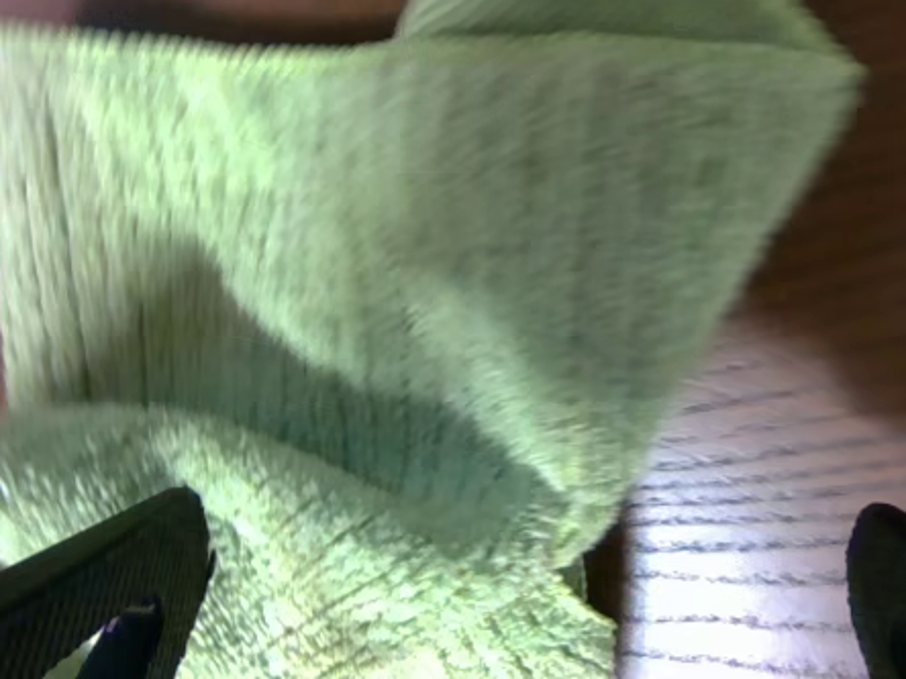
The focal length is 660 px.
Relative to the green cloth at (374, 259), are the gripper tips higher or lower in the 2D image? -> lower
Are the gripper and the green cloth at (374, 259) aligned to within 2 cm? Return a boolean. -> false
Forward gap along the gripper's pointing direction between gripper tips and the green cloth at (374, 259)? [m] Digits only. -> 0.051
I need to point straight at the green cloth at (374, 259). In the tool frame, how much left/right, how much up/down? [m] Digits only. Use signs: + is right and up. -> -0.030, 0.026
